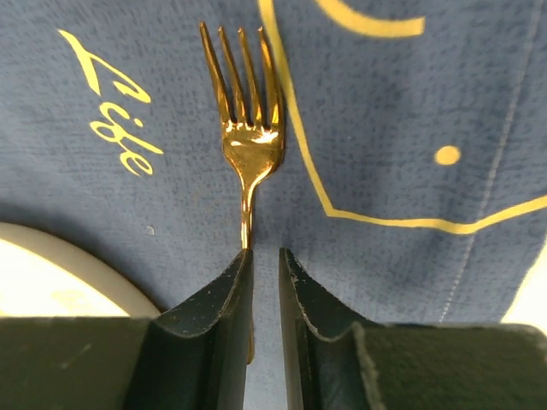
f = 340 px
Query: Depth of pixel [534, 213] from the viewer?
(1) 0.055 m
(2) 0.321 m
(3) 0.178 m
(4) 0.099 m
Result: 4
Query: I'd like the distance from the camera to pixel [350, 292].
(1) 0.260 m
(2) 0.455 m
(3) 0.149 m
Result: 3
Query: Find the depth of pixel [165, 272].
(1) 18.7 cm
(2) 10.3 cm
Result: 1
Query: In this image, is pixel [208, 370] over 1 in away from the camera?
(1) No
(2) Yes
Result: 2
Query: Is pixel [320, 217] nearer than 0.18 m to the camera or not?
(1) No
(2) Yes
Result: 2
